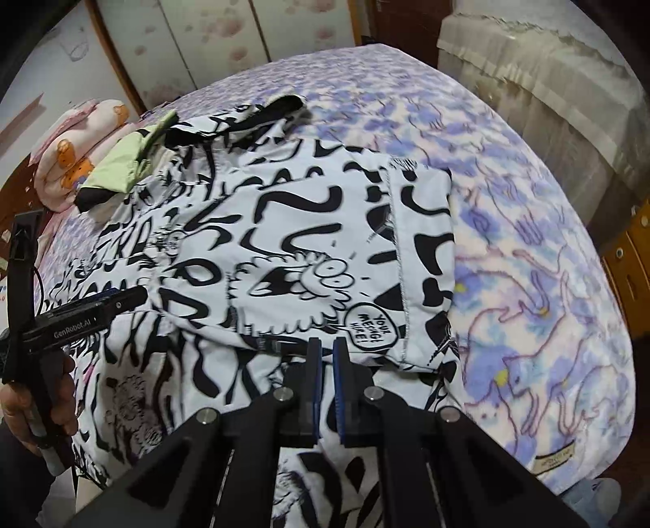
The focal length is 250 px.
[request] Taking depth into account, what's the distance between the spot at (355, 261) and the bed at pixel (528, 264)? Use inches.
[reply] ~7.3 in.
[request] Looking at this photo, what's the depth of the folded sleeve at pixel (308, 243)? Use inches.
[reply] ~9.8 in.
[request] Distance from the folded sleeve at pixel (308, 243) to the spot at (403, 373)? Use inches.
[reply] ~6.0 in.
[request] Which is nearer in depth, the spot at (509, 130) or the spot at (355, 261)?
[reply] The spot at (355, 261).
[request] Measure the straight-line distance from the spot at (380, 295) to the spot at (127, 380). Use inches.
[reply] ~11.5 in.
